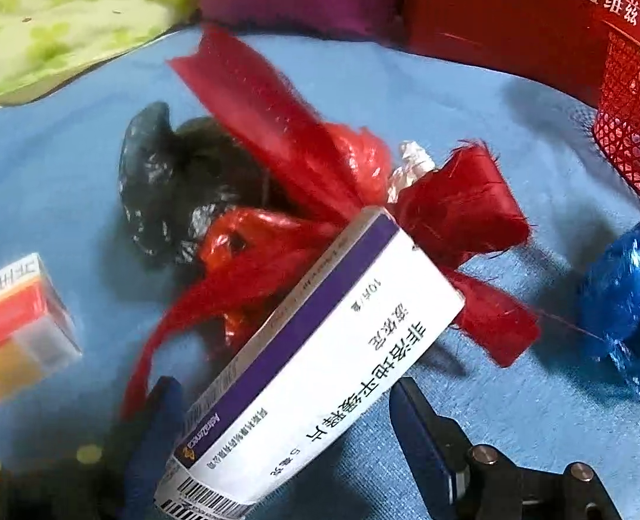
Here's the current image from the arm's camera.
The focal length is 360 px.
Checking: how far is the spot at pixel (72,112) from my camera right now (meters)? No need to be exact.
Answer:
0.31 meters, roughly.
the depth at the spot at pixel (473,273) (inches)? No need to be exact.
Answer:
Somewhere near 7 inches.
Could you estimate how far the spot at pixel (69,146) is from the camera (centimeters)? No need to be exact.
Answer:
Looks like 27 centimeters.
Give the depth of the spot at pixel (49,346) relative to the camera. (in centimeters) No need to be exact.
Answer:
Around 13 centimeters.
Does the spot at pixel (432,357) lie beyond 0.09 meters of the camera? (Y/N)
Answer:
Y
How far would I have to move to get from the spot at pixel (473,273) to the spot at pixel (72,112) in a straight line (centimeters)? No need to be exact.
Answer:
Around 42 centimeters, point to point.
